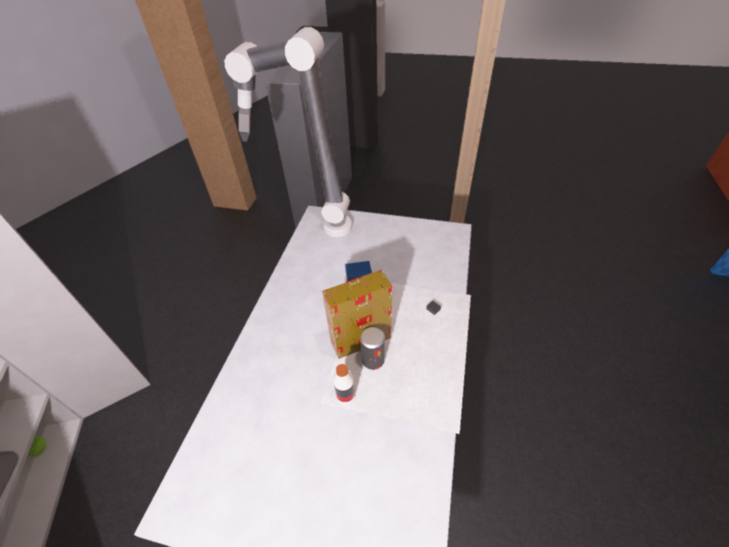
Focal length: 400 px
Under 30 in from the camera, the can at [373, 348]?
no

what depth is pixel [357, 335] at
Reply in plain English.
Maybe 43.7 in.

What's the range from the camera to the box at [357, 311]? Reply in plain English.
Close to 40.7 in.

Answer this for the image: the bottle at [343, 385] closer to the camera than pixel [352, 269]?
yes

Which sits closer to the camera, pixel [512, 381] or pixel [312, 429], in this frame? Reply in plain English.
Pixel [312, 429], I think.

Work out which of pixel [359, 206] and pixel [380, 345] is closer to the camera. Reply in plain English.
That would be pixel [380, 345].

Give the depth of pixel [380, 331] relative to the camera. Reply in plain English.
Roughly 42.0 in.

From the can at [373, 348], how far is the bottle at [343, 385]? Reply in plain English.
~4.8 in

